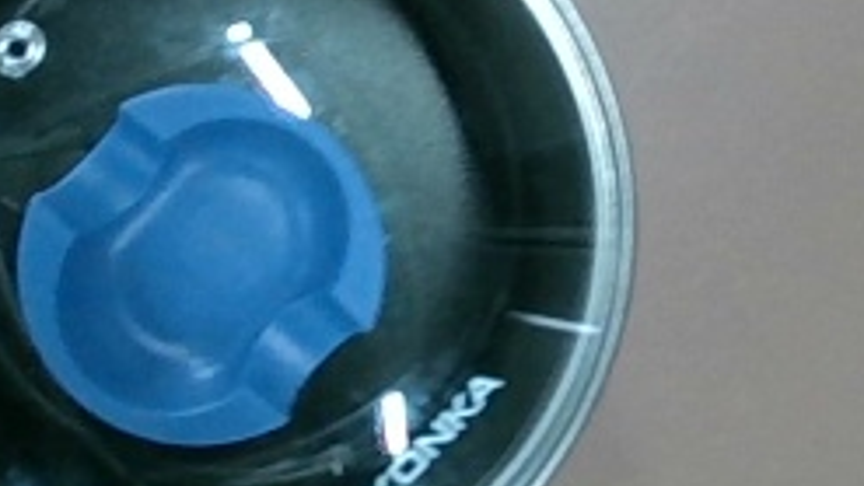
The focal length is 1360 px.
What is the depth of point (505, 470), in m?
0.286
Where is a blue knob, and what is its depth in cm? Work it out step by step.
Pixel: (197, 277)
Opposite edges: (75, 396), (327, 134)
Size in the image = √((327 - 75)² + (396 - 134)²) = 364 px
Actual size ≈ 6.0 cm
Distance = focal length · actual size / size in the image = 1360 · 6.0 / 364 = 22.4 cm
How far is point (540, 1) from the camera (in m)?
0.284
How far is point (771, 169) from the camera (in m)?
0.377
